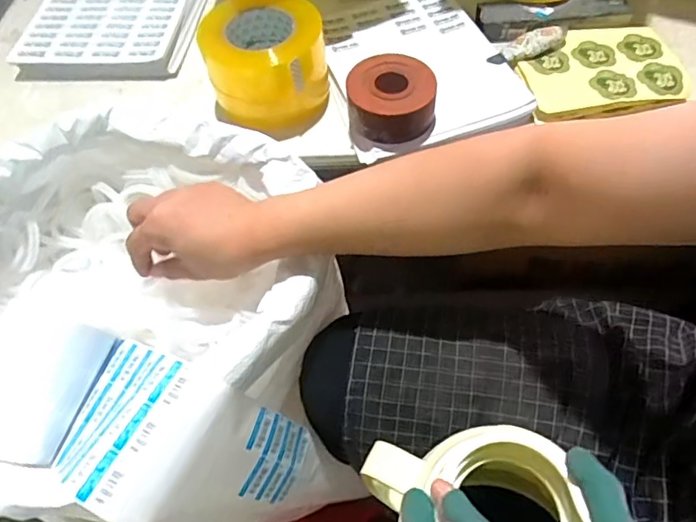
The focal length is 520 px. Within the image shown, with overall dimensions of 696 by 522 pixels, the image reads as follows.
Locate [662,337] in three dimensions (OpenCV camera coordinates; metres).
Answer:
(0.293, 0.070, 0.472)

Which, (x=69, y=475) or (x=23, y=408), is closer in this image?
(x=69, y=475)

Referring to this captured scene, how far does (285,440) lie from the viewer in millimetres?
502

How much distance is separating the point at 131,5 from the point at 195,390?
1.942 feet

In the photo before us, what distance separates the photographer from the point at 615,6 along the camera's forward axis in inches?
25.39

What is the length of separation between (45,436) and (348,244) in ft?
0.95

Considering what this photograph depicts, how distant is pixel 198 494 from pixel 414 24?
59.7cm

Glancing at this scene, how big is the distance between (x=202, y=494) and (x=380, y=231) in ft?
0.82

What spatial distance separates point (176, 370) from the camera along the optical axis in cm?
41.6

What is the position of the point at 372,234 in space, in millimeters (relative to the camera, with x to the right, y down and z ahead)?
(20, -22, 410)

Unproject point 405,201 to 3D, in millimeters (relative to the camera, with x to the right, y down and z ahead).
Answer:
(44, -46, 391)

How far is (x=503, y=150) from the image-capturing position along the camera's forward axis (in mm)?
355

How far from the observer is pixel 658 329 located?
0.48 m

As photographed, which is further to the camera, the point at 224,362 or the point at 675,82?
the point at 675,82

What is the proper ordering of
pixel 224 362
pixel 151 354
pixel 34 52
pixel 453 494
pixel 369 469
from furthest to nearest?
pixel 34 52 > pixel 151 354 > pixel 224 362 > pixel 369 469 > pixel 453 494

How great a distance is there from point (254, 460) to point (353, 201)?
23.9cm

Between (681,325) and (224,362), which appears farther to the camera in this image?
(681,325)

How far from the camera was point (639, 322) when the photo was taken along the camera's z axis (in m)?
0.49

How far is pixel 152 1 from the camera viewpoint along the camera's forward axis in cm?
74.2

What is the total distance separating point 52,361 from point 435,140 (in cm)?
42.4

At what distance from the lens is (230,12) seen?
23.42 inches

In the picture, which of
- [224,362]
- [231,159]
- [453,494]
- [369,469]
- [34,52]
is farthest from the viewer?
[34,52]

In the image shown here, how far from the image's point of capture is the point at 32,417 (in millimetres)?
454
